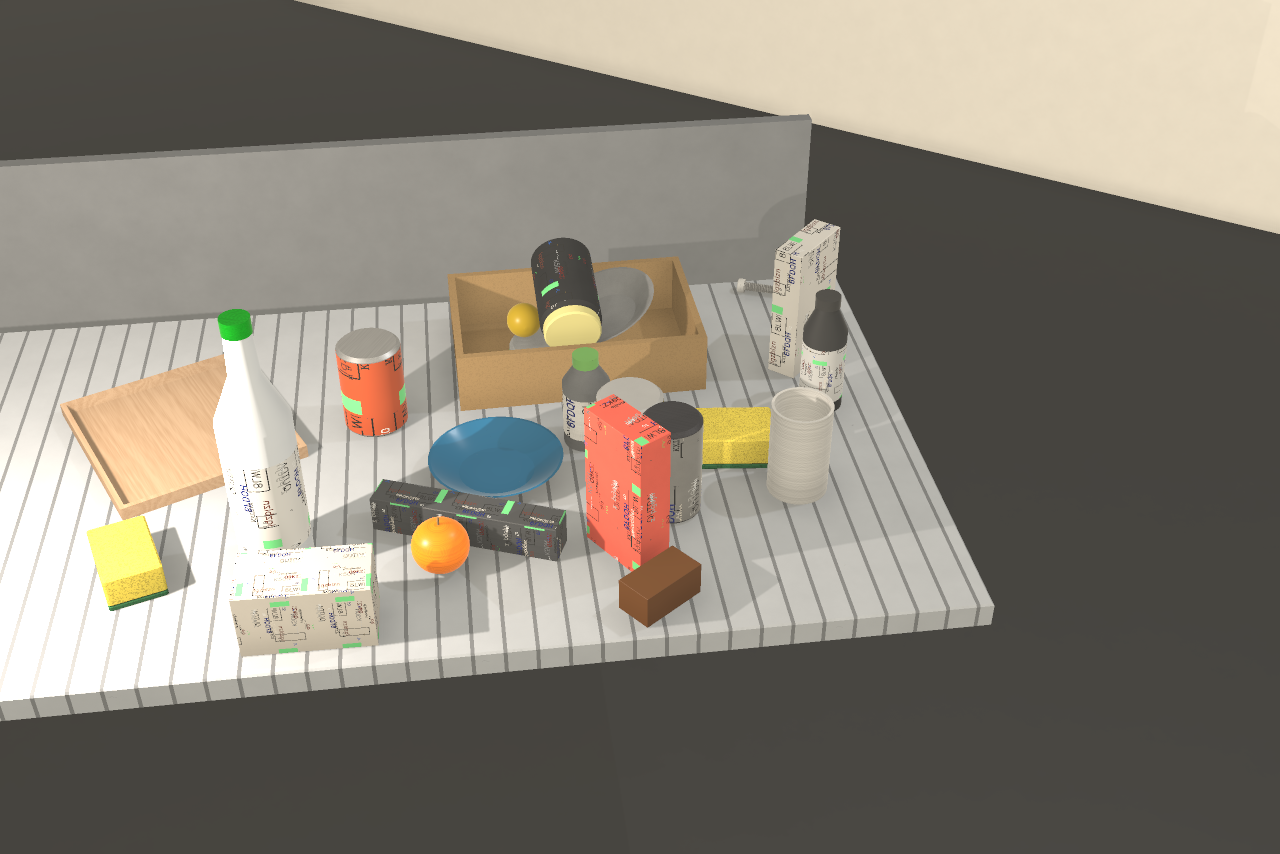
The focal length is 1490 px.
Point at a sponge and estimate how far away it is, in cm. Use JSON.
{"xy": [127, 563], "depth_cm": 150.5}
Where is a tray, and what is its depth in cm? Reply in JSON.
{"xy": [155, 436], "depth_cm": 174.4}
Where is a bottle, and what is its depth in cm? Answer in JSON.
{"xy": [825, 347], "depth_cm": 173.1}
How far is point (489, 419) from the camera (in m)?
1.736
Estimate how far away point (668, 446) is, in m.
1.474
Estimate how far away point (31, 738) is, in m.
2.329
